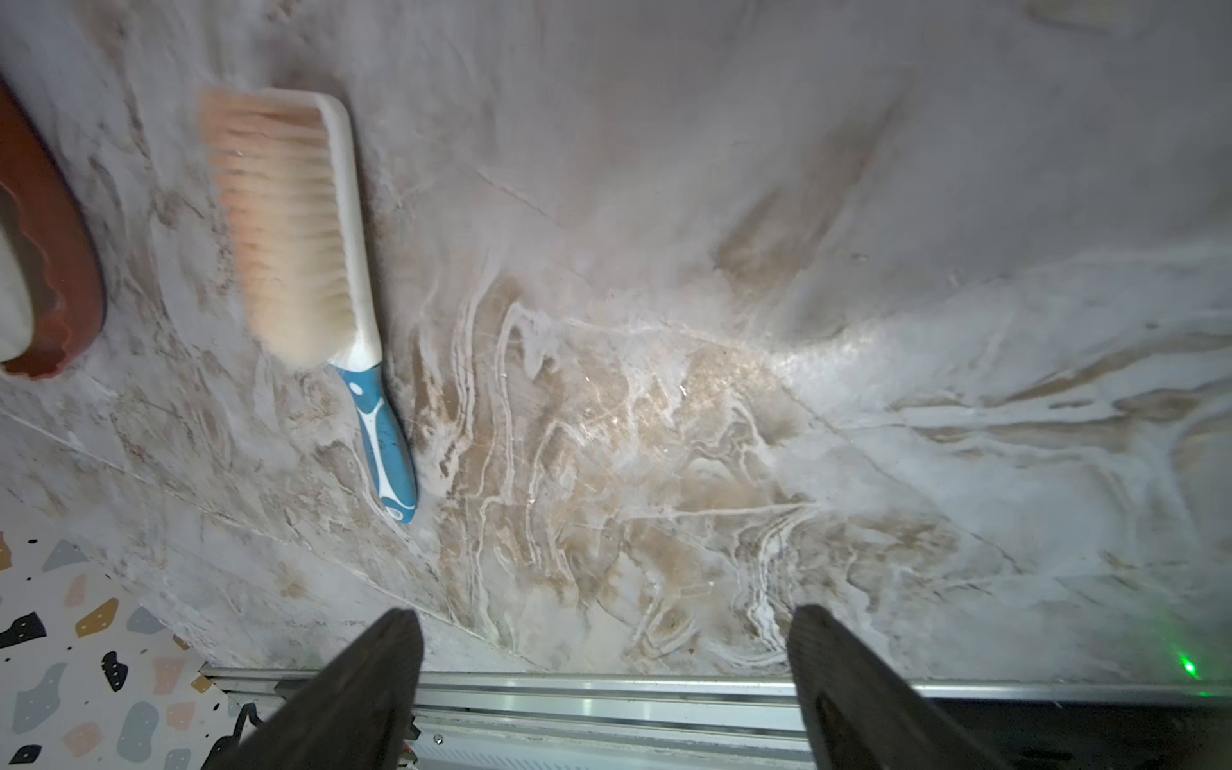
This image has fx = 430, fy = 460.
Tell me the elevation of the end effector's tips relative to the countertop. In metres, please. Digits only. 0.082
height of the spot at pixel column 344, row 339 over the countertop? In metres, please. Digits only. 0.025
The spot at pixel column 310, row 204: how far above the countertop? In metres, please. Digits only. 0.023
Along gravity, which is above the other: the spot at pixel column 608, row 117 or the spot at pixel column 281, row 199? spot at pixel column 281, row 199
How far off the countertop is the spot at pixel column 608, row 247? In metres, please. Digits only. 0.000
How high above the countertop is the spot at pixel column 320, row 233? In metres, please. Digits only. 0.023
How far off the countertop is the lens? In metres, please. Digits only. 0.135
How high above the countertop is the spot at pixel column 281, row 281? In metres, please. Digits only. 0.033
